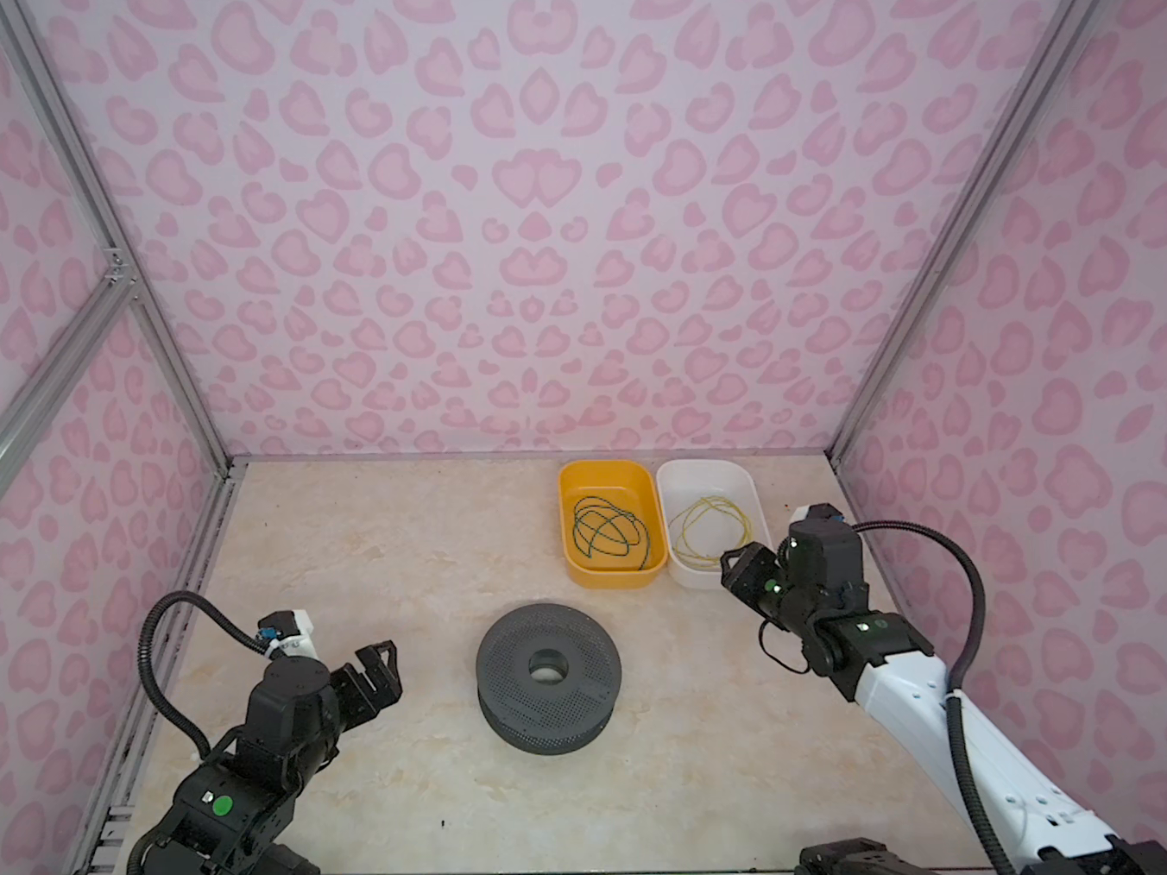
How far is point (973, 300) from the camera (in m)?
0.92
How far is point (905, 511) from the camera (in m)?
1.09
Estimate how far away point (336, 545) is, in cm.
111.2
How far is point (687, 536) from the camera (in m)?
1.09
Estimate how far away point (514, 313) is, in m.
1.04
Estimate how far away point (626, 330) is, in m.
1.06
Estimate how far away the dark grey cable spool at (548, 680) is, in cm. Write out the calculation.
Edges: (473, 680), (623, 680)
Actual span ≈ 20.3 cm
Span in pixels = 623 − 473 = 150 px
Focal length ≈ 650 px
Depth = focal length × actual span ÷ span in pixels = 650 × 20.3 ÷ 150 = 88.0 cm
